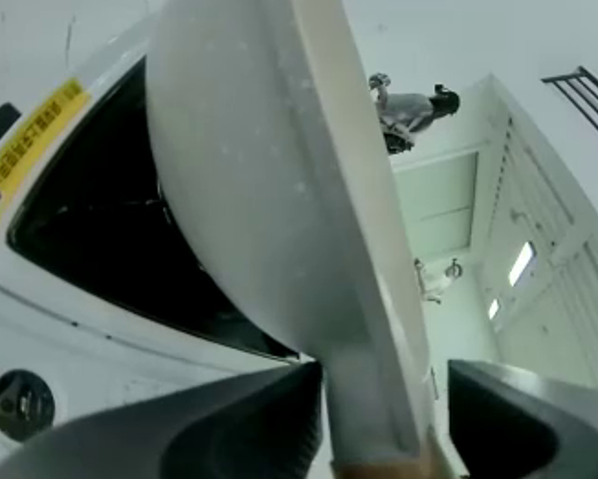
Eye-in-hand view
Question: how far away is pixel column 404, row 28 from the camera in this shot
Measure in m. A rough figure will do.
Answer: ~2.06 m

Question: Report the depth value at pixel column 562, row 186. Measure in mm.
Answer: ~1597 mm

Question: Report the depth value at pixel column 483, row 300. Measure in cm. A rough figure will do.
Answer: ~527 cm

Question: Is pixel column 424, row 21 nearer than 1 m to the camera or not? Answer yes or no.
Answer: no

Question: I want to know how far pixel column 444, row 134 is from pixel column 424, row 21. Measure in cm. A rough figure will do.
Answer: ~148 cm

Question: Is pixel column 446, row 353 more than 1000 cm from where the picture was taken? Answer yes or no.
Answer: no

